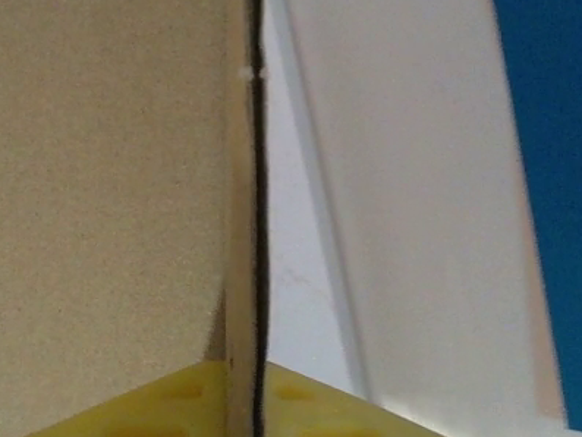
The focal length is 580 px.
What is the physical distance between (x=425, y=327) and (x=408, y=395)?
0.199ft

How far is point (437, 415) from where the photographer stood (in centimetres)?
43.2

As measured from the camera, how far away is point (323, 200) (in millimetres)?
420

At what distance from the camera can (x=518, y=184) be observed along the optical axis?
0.35 meters

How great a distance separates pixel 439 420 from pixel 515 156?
0.661 ft

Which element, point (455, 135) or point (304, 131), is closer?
point (455, 135)

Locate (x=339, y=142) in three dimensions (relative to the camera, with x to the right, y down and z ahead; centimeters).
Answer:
(3.4, -5.5, 42.1)

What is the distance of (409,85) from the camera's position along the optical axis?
1.231 feet

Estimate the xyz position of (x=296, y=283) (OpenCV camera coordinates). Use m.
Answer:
(0.003, 0.043, 0.388)

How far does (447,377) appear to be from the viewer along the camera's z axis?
0.42 metres

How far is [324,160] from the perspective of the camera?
1.396ft

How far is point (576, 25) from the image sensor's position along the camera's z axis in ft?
1.01

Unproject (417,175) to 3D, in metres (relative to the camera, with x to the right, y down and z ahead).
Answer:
(0.082, -0.029, 0.389)

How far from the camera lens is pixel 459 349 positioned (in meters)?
0.41

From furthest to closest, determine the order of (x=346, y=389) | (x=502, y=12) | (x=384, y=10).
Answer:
(x=346, y=389) → (x=384, y=10) → (x=502, y=12)

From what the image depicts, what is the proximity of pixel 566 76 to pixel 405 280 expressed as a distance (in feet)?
0.56

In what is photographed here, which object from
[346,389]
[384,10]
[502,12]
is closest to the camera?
[502,12]

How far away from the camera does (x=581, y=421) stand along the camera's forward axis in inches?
14.42

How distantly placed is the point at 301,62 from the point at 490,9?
133 millimetres

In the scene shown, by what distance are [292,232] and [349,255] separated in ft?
0.23

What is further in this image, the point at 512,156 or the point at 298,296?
the point at 298,296

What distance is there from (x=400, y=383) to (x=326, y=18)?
10.71 inches

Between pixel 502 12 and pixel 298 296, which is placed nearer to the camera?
pixel 502 12
